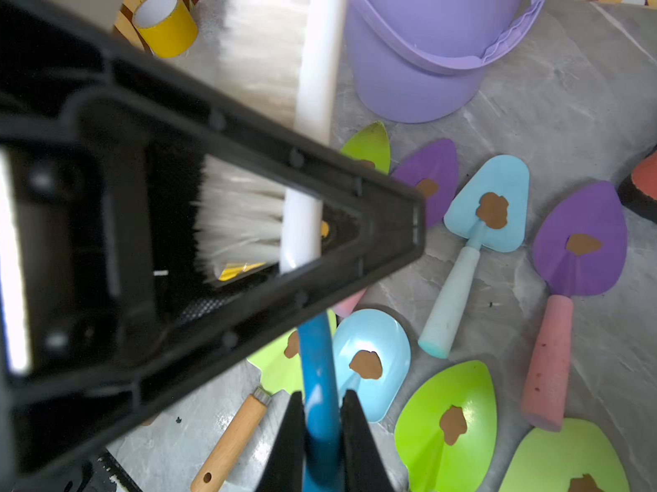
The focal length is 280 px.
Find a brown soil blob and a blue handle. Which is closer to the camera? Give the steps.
Brown soil blob: pixel (491, 210), depth ≈ 28.5 cm
Blue handle: pixel (322, 389), depth ≈ 7.5 cm
Comparison: 7.5 < 28.5
Answer: blue handle
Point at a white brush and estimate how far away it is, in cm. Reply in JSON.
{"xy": [258, 222], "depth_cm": 7.3}
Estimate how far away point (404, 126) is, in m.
0.347
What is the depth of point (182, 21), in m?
0.468
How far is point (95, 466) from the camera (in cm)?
28.7
